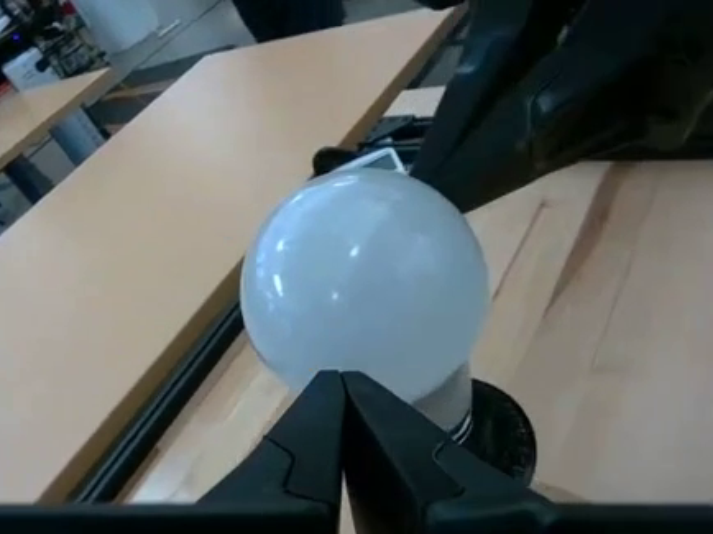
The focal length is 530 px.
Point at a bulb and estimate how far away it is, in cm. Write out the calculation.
Pixel: (363, 286)
Endpoints: (250, 249), (485, 318)
Size in the image = √((485 − 250)² + (318 − 249)²) = 245 px
Real size ≈ 5.9 cm
Distance from the camera = focal length × real size ÷ size in the image = 530 × 5.9 ÷ 245 = 12.8 cm
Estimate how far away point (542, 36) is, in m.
0.149
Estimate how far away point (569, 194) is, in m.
0.525
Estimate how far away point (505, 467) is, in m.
0.160
